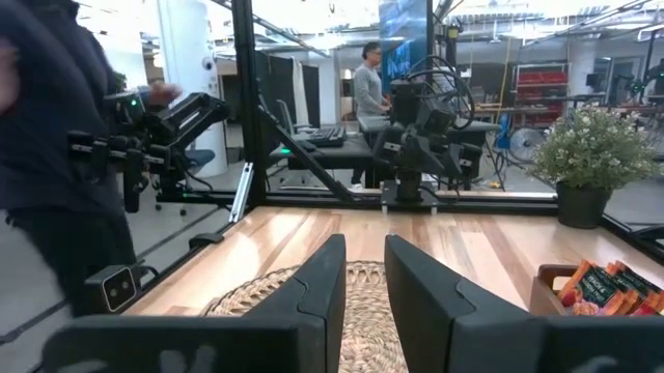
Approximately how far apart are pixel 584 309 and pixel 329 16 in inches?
185.66

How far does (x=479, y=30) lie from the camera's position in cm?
400.1

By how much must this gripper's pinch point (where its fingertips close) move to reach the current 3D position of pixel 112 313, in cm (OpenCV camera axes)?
(-26.7, 12.6, 28.0)

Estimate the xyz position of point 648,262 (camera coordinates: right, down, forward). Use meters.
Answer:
(0.470, 0.109, 0.496)

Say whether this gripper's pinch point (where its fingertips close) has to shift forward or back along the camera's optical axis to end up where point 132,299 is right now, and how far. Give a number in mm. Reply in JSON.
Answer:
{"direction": "forward", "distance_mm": 310}

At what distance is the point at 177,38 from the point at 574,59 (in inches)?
182.91

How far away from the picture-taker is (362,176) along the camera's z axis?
1135 millimetres

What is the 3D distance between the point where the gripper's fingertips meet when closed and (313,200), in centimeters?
67.1

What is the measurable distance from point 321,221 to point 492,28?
4.291 metres

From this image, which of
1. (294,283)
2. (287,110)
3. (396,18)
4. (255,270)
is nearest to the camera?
(294,283)

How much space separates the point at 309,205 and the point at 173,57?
3714mm

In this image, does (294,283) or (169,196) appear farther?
(169,196)

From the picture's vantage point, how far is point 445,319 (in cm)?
6.2

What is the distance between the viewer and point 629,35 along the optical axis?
153.10 inches

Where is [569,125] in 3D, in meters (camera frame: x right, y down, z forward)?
(0.419, -0.113, 0.591)

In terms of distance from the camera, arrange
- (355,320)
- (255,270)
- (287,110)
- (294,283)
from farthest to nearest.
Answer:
1. (287,110)
2. (255,270)
3. (355,320)
4. (294,283)

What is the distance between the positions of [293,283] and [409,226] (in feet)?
2.017

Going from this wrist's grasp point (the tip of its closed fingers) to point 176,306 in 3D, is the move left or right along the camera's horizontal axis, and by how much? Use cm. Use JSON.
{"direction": "left", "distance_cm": 20.8}

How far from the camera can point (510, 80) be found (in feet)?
13.555

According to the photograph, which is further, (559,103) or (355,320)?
(559,103)

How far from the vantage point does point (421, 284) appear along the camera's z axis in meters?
0.073

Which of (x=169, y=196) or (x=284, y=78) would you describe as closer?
(x=169, y=196)

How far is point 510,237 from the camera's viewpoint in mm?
597

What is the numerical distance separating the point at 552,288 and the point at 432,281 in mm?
388

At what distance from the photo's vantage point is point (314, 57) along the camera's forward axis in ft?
14.913

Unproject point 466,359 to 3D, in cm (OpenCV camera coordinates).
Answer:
(2.2, 2.8, 5.5)

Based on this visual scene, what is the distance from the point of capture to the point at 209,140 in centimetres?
370.2
